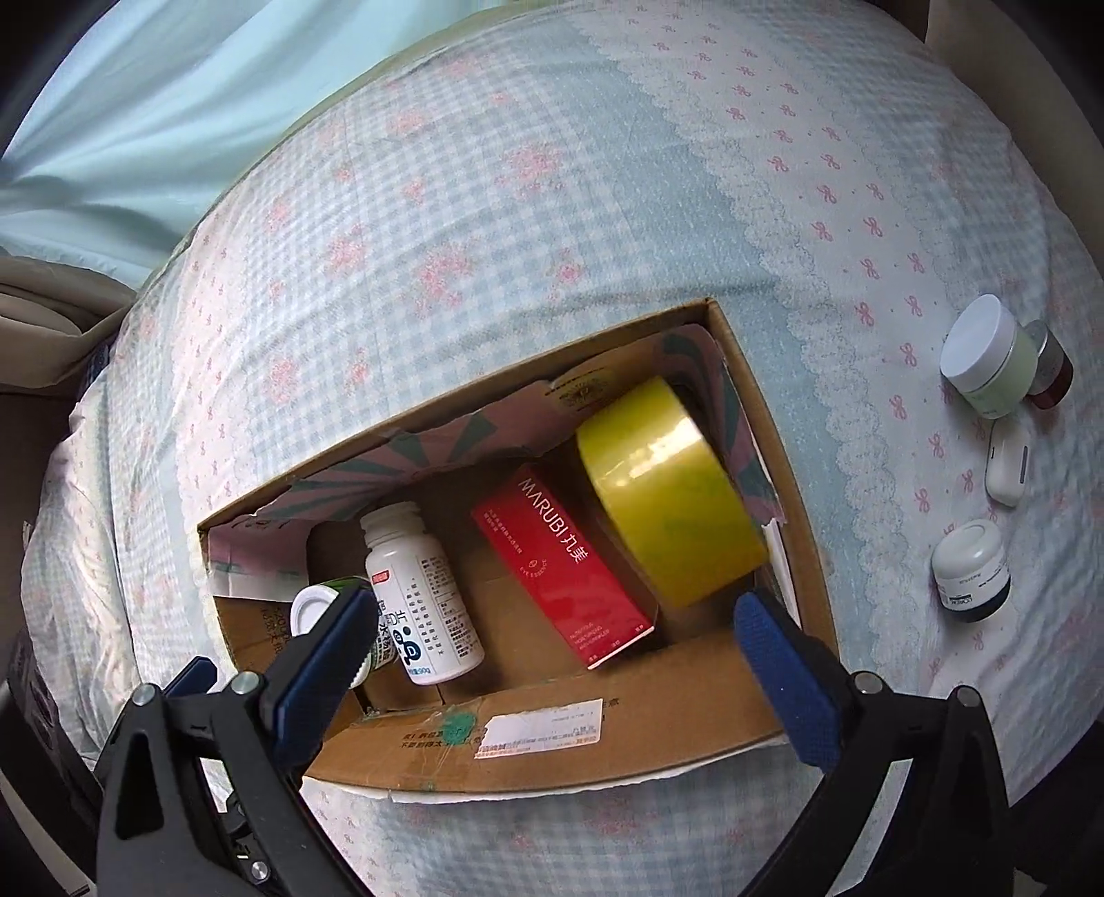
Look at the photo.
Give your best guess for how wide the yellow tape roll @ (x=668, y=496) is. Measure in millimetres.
Around 43 millimetres across.
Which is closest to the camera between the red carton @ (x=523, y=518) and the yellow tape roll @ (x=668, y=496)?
The yellow tape roll is closest.
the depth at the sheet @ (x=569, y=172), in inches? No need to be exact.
Somewhere near 10 inches.
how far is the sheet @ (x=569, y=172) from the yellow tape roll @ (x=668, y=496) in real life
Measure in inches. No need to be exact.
They're about 10 inches apart.
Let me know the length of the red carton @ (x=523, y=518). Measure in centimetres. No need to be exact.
It measures roughly 10 centimetres.
